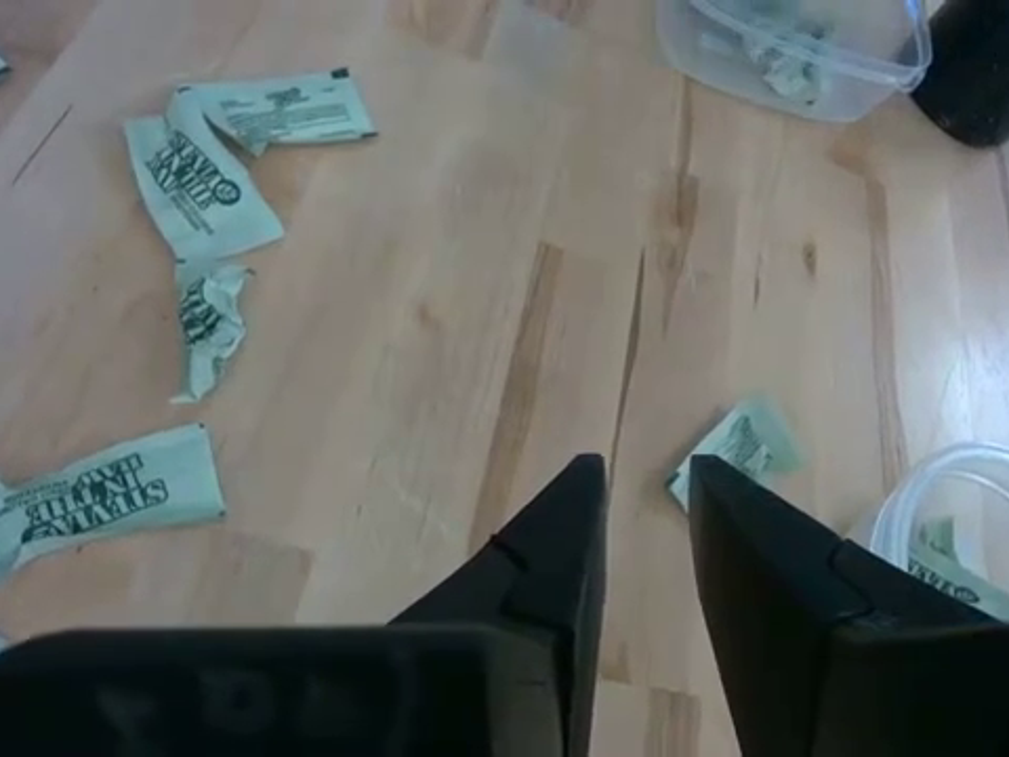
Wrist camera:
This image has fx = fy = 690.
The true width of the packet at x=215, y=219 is 32 millimeters.
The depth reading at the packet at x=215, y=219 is 227 millimeters.
